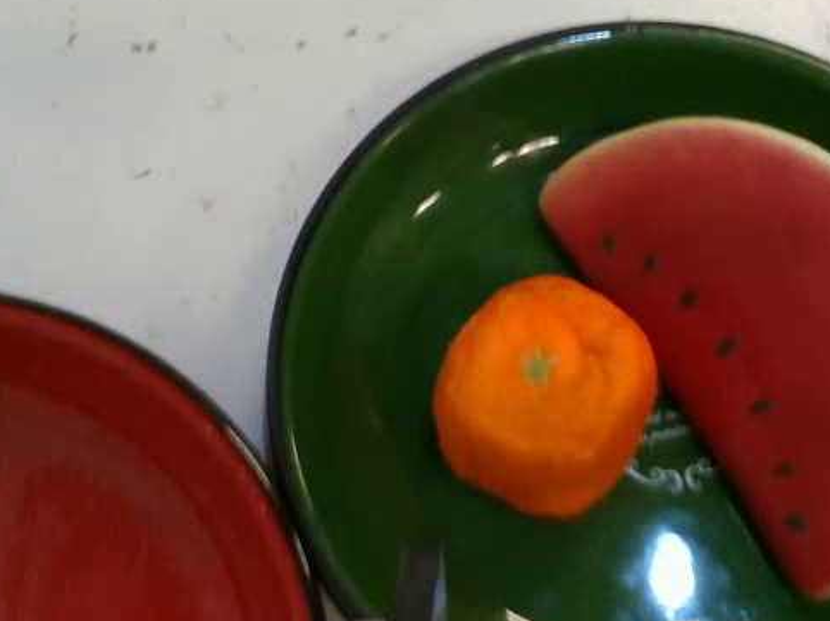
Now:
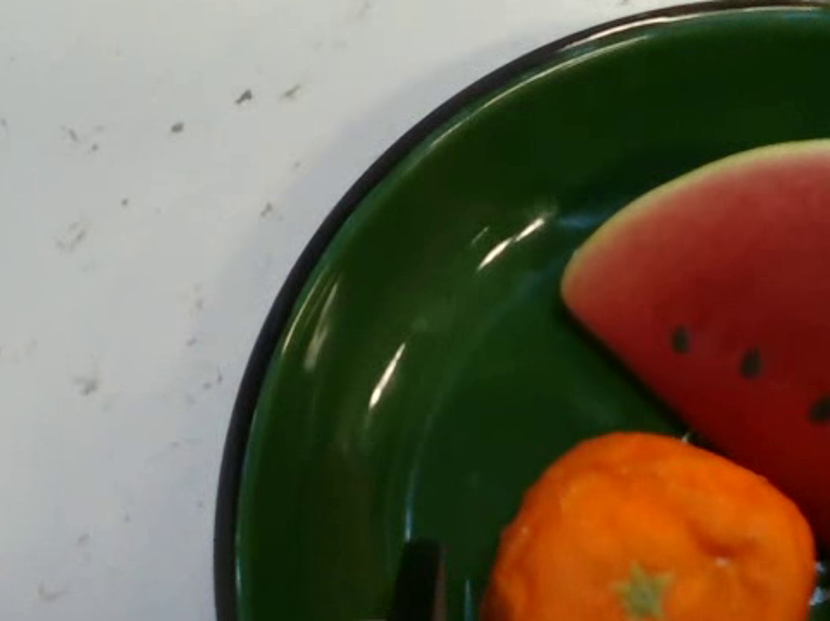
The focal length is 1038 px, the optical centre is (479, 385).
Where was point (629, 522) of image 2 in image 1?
[539, 323]
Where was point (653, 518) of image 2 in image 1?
[554, 323]
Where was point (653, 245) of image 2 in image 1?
[602, 174]
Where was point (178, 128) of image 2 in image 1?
[301, 44]
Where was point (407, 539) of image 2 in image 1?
[400, 342]
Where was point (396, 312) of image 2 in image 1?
[424, 192]
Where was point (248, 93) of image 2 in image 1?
[354, 30]
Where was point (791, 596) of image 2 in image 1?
[628, 384]
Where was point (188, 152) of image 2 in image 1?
[304, 62]
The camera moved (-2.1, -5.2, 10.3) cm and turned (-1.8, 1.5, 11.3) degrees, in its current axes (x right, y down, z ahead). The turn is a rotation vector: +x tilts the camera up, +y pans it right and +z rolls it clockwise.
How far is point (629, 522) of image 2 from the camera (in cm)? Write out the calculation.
In image 1: (539, 323)
Lens distortion: small
Corrected for the turn = (539, 323) rotated by (1.8, -1.5, -11.3) degrees = (496, 283)
Disparity in y = 283 − 522 = -239 px
Pixels from centre = 283 − 385 = -102 px
Depth = (focal length × move down − pixels from centre × move ahead) ÷ disparity = (1038 × (-5.2) − (-102) × 10.3) ÷ (-239) = (-5397.6 − (-1050.6)) ÷ (-239) = -4347 ÷ (-239) = 18.2 cm
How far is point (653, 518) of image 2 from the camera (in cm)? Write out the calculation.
In image 1: (554, 323)
Lens distortion: small
Corrected for the turn = (554, 323) rotated by (1.8, -1.5, -11.3) degrees = (510, 280)
Disparity in y = 280 − 518 = -238 px
Pixels from centre = 280 − 385 = -105 px
Depth = (focal length × move down − pixels from centre × move ahead) ÷ disparity = (1038 × (-5.2) − (-105) × 10.3) ÷ (-238) = (-5397.6 − (-1081.5)) ÷ (-238) = -4316.1 ÷ (-238) = 18.1 cm
